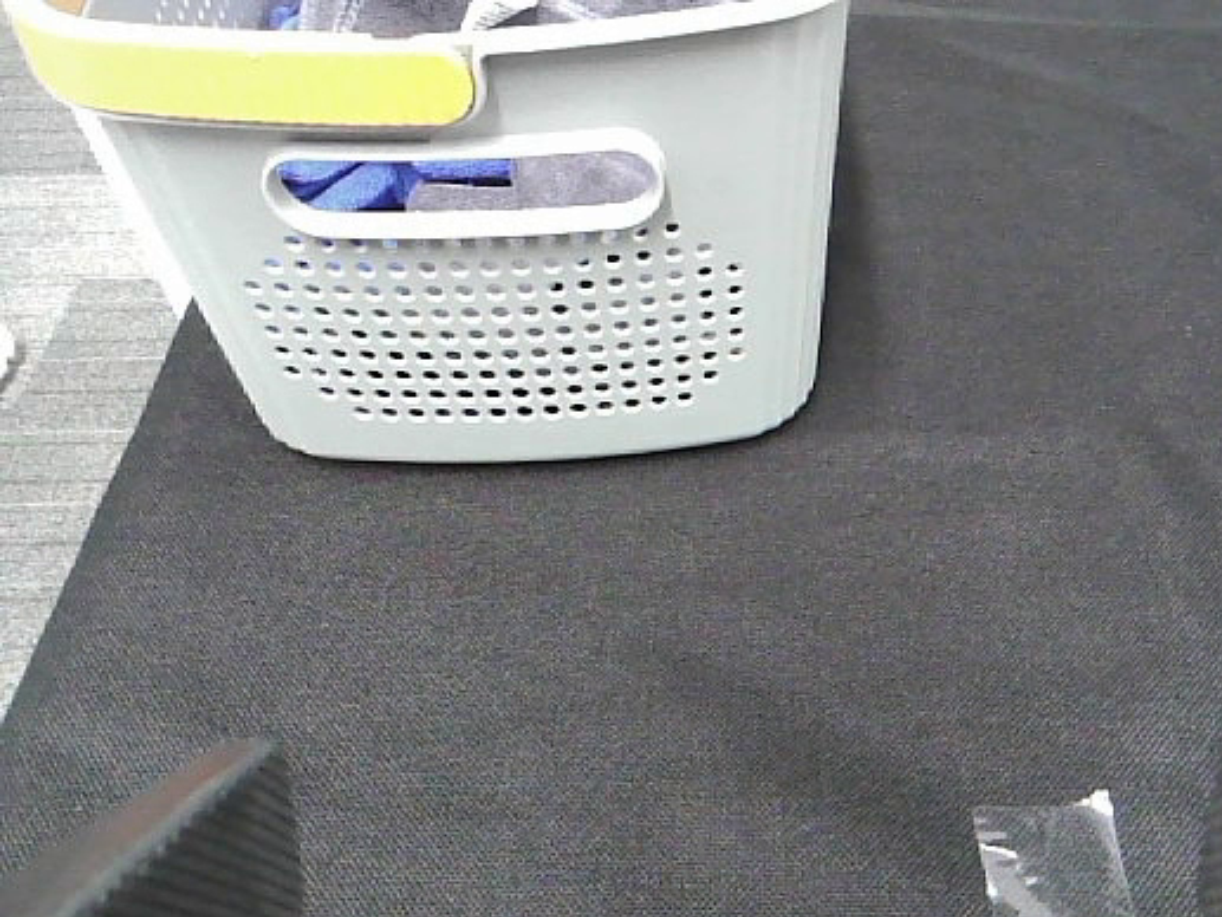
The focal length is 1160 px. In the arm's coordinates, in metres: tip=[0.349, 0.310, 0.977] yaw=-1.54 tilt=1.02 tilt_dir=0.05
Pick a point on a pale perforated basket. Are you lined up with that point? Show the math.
Pale perforated basket: at (523, 332)
Where the gripper would land if lowered vertically: below the image
Gap right in the image ≈ -0.082 m
Gap up in the image ≈ 0.252 m
Image right, in the arm's axes = (cos(yaw), sin(yaw)) = (cos(-1.54), sin(-1.54)) = (0.031, -1.000)
Image up, in the arm's axes = (-sin(yaw), cos(yaw)) = (1.000, 0.031)
Move = gap right × image right + gap up × image up = -0.082 × (0.031, -1.000) + 0.252 × (1.000, 0.031) = (0.249, 0.090) m
New position = tip + move = (0.349, 0.310) + (0.249, 0.090) = (0.598, 0.400) m
Length of the move = √(0.249² + 0.090²) = 0.265 m
Lined up (within 0.02 m)? 0.265 ≥ 0.02, so no
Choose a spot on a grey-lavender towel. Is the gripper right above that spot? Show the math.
Grey-lavender towel: at (561, 178)
Where the gripper would land if lowered vertically: below the image
Gap right in the image ≈ -0.060 m
Gap up in the image ≈ 0.257 m
Image right, in the arm's axes = (cos(yaw), sin(yaw)) = (cos(-1.54), sin(-1.54)) = (0.031, -1.000)
Image up, in the arm's axes = (-sin(yaw), cos(yaw)) = (1.000, 0.031)
Move = gap right × image right + gap up × image up = -0.060 × (0.031, -1.000) + 0.257 × (1.000, 0.031) = (0.255, 0.068) m
New position = tip + move = (0.349, 0.310) + (0.255, 0.068) = (0.604, 0.378) m
Length of the move = √(0.255² + 0.068²) = 0.264 m
Lined up (within 0.02 m)? 0.264 ≥ 0.02, so no
